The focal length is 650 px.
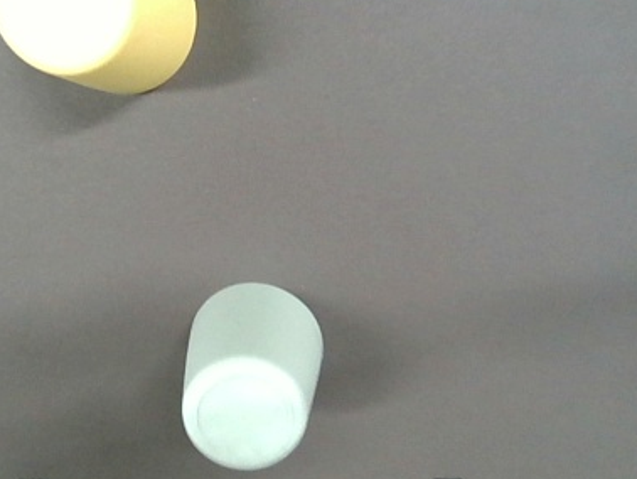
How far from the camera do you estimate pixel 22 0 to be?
0.239 metres

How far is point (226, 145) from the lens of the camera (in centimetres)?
34.0

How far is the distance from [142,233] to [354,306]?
4.85 inches

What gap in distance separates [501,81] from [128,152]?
19.4cm

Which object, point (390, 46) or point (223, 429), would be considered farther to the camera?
point (390, 46)

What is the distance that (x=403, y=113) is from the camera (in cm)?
34.1

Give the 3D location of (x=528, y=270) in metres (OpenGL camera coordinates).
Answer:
(0.114, -0.018, -0.365)

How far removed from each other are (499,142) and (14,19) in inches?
9.28

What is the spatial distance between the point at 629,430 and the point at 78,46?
363 mm

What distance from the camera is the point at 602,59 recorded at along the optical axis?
34.1cm

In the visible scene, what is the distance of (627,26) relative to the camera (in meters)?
0.338

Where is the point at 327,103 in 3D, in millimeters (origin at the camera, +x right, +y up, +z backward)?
(4, 69, -338)

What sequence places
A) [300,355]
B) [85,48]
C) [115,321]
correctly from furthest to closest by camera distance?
1. [115,321]
2. [300,355]
3. [85,48]

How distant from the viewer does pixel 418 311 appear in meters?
0.367

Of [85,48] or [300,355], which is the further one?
[300,355]

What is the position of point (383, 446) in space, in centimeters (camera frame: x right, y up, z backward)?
(3.8, -12.3, -38.6)

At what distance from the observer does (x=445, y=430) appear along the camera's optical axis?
15.18 inches

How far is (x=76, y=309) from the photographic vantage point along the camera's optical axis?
0.356 meters

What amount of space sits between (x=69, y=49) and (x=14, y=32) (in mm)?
22

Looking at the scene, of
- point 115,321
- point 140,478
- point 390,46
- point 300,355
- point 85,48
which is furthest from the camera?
point 140,478

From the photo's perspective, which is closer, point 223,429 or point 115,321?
point 223,429

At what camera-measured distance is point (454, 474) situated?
393 millimetres

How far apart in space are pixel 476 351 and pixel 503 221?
7.6 centimetres
